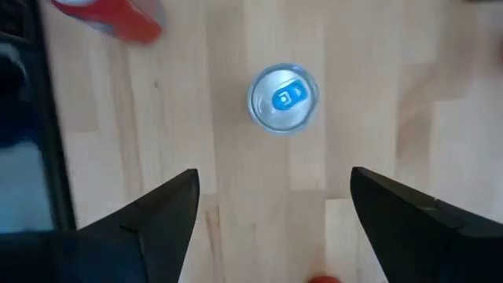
**Under 5 cm from my fingertips to the blue-tabbed can seen at (x=284, y=96)? Return a boolean.**
false

